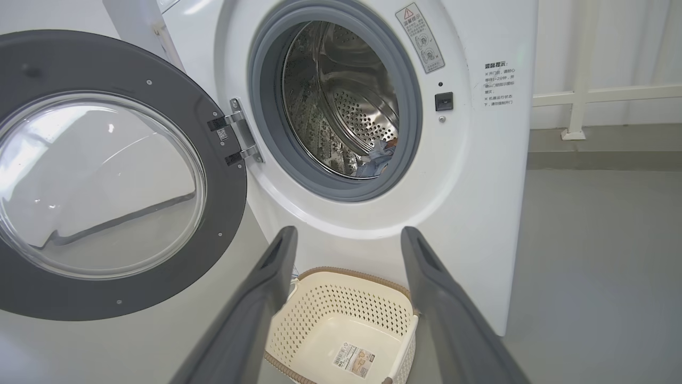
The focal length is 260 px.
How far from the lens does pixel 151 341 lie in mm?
698

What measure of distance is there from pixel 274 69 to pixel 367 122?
0.320 m

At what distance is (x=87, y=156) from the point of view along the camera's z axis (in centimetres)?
36.9

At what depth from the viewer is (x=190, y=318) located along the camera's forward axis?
73.8 centimetres

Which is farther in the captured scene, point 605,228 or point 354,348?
point 605,228

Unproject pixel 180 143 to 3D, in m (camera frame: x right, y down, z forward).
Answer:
(-0.271, -0.084, 0.442)

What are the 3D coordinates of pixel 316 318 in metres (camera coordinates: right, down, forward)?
(-0.054, 0.291, 0.607)

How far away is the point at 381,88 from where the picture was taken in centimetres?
69.0

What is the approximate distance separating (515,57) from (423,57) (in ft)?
0.318

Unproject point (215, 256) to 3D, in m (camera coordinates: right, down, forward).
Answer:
(-0.251, 0.128, 0.529)

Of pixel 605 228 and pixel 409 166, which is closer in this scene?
pixel 409 166

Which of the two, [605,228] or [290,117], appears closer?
[290,117]

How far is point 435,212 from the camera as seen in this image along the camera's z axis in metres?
0.400

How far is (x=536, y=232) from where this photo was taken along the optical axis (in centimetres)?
69.5

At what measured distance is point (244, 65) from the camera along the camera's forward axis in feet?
1.476

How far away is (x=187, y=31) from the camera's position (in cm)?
45.3

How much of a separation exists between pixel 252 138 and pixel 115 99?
22.3 cm

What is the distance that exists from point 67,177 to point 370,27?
0.464m

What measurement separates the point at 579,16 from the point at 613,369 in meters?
0.965

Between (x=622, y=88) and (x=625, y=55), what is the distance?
10.4 centimetres

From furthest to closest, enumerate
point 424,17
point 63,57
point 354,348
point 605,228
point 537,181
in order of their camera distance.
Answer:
point 537,181 > point 605,228 > point 354,348 > point 63,57 > point 424,17

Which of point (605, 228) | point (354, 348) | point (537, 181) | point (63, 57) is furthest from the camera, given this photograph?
point (537, 181)

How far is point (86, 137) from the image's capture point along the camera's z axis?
1.192ft
